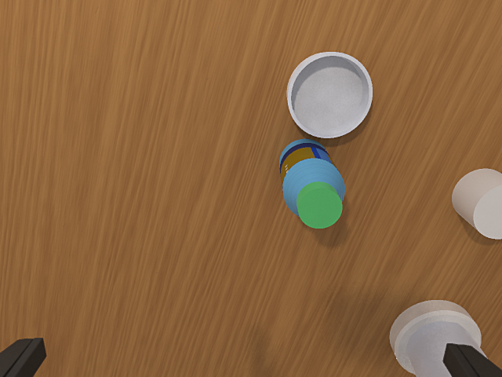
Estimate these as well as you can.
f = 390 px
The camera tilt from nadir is 21°.
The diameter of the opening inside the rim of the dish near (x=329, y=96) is 6 centimeters.
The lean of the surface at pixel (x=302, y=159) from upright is 0°.
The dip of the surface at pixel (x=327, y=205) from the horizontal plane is 0°.
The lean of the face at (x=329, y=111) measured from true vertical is 90°.
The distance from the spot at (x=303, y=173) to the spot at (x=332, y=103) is 9 centimeters.
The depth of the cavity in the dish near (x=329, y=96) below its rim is 2 centimeters.
